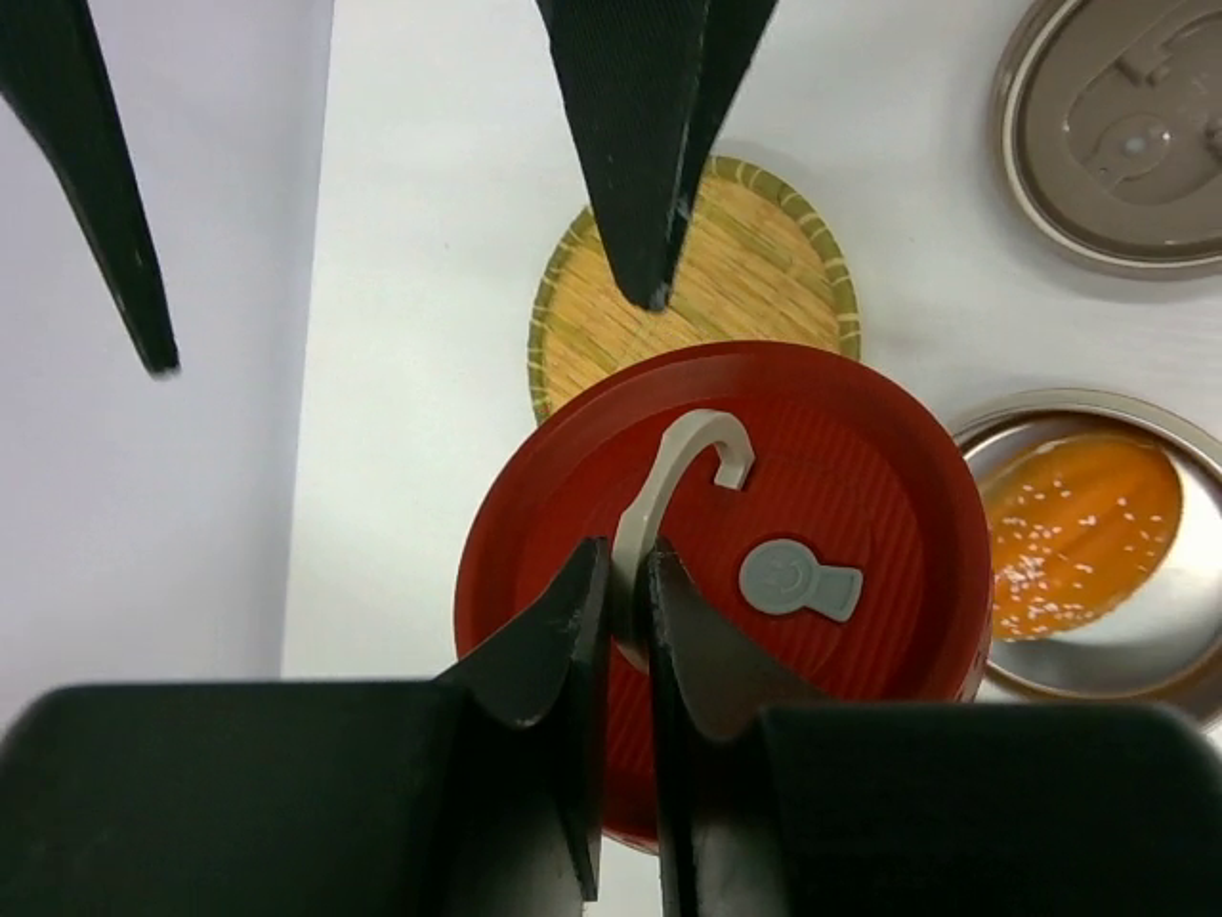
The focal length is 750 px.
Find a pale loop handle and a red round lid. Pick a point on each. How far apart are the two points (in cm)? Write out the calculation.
Pale loop handle: at (701, 428), depth ≈ 14.4 cm
Red round lid: at (860, 478), depth ≈ 15.6 cm
Difference in the image plane ≈ 3.6 cm
Depth difference = 15.6 − 14.4 = 1.2 cm
Distance = √(difference in the image plane² + depth difference²) = √(3.6² + 1.2²) = 3.8 cm
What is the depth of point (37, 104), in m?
0.08
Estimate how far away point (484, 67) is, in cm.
43.5
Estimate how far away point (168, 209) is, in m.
0.48
